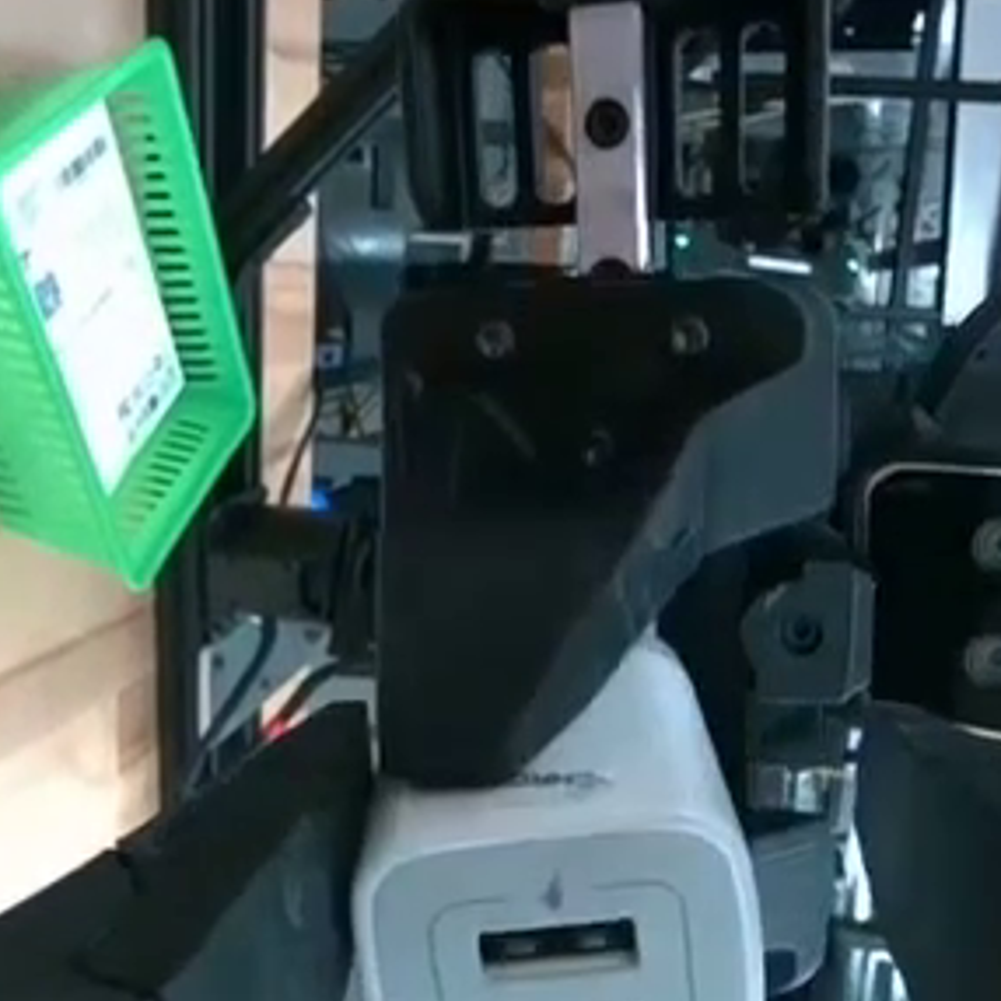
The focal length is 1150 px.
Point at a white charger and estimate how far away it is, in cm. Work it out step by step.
Position in the image: (554, 887)
Edge pixels: (359, 947), (750, 869)
Span in the image = sqrt((750 - 359)**2 + (947 - 869)**2) = 399 px
Physical span ~ 3.1 cm
Distance from the camera = focal length * physical span / span in the image = 1150 * 3.1 / 399 = 8.9 cm
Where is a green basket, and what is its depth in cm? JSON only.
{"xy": [40, 236], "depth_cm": 35.0}
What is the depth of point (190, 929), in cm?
6.5
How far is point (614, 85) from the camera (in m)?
0.149
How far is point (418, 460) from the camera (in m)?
0.131
